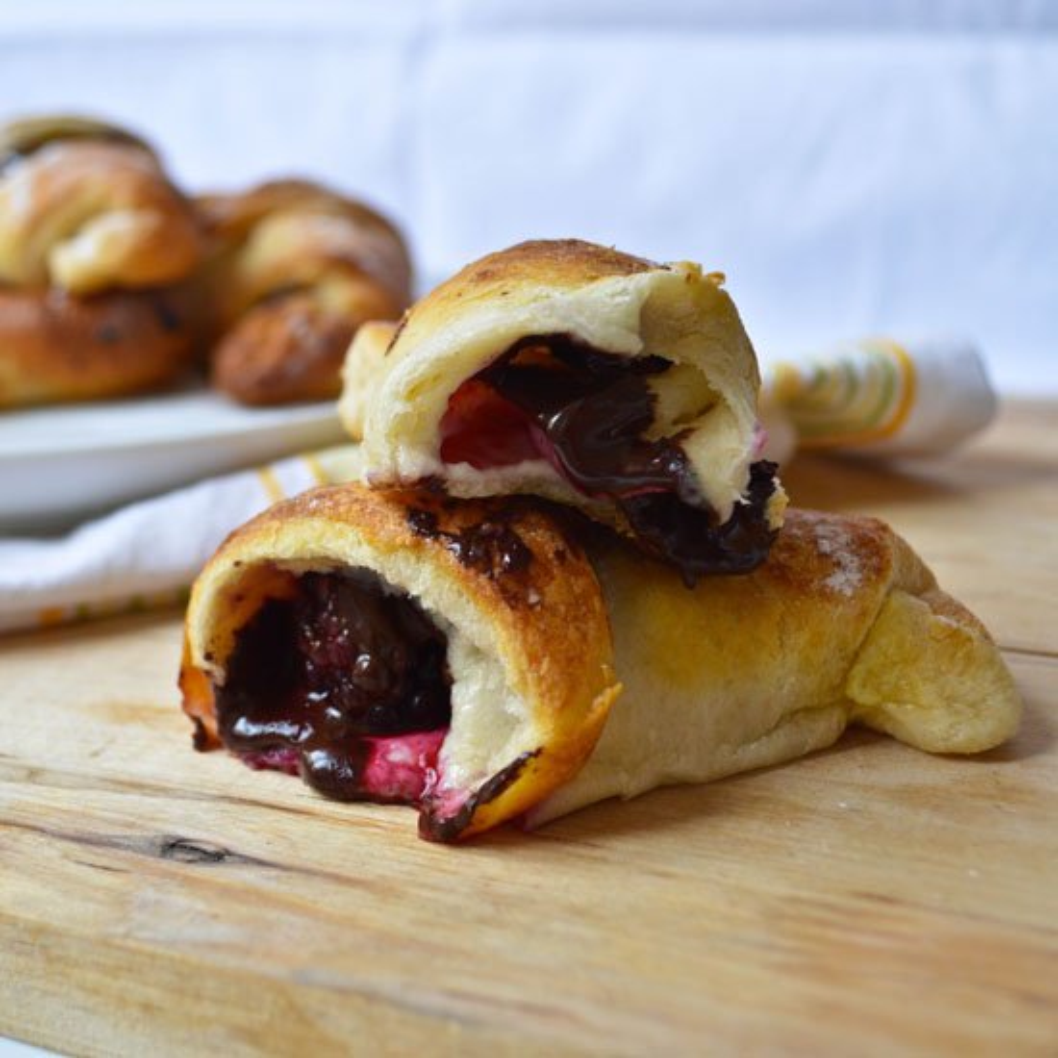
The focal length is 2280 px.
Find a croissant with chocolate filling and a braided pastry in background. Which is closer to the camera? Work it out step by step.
Croissant with chocolate filling: at (551, 653), depth ~ 27.4 cm
Braided pastry in background: at (297, 287), depth ~ 45.9 cm
Compare the depths: 27.4 < 45.9
Closer to the camera: croissant with chocolate filling
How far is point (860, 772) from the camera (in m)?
0.29
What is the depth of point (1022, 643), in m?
0.33
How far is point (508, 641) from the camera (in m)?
0.28
